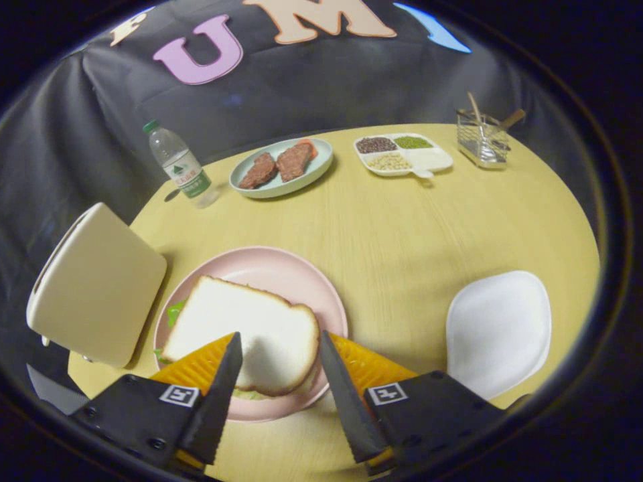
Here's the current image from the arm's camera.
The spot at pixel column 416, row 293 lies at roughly 192mm from the camera.
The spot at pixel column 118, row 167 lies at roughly 494mm from the camera.
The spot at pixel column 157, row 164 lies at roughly 607mm from the camera.
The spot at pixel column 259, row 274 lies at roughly 234mm from the camera.
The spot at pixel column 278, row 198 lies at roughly 360mm from the camera.
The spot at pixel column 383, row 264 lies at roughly 226mm from the camera.
